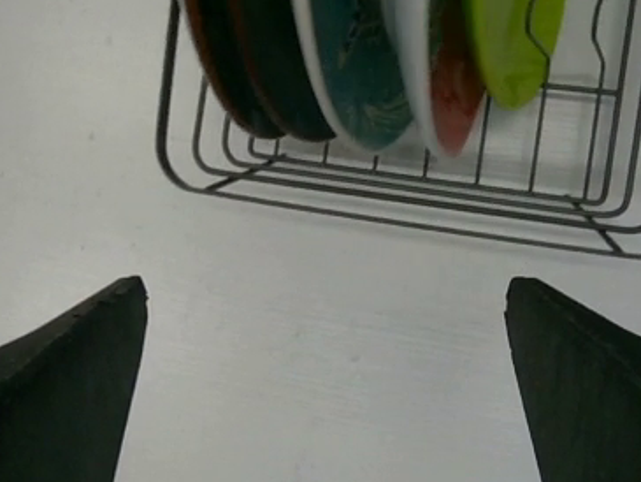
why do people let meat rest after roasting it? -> so it keeps its juices when cut
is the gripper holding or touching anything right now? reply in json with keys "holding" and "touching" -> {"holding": null, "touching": null}
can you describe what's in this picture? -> a dark wire dish rack holding several colorful plates sits on a white surface, with two dark gripper fingers reaching in from the bottom corners.
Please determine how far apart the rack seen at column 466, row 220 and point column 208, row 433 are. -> 21.6 cm.
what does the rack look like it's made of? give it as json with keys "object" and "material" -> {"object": "rack", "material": "metal wire"}
